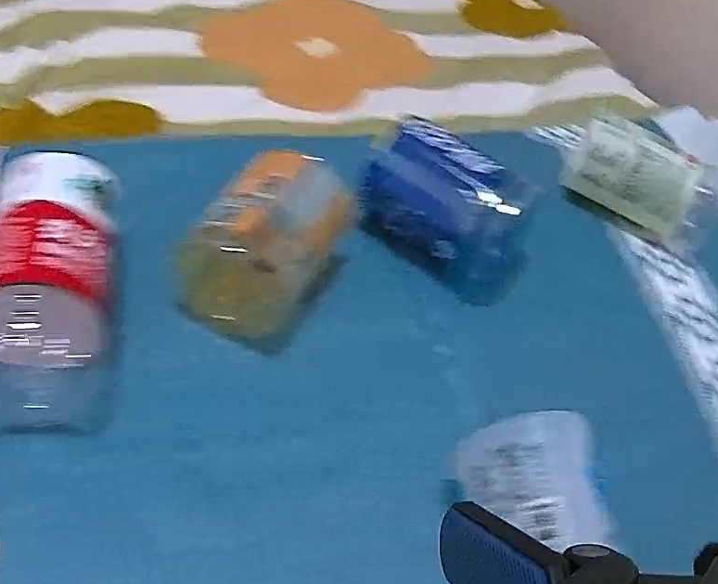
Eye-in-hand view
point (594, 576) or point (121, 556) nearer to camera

point (594, 576)

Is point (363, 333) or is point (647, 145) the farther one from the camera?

point (647, 145)

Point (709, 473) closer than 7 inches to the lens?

no

